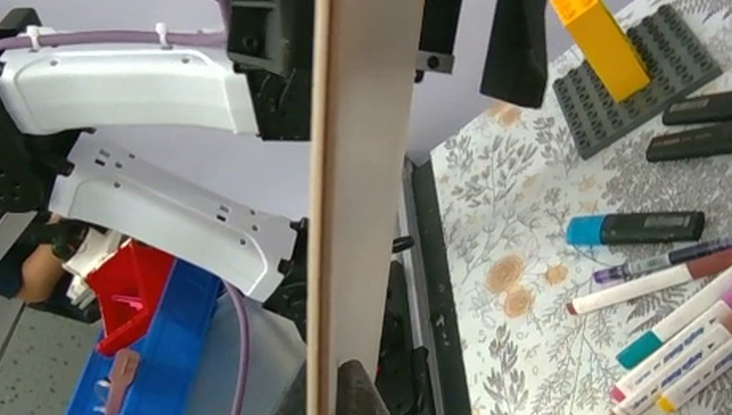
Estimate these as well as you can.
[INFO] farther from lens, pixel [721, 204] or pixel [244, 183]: pixel [244, 183]
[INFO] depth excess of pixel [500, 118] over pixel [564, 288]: 22.0 centimetres
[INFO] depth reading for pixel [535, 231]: 62.4 centimetres
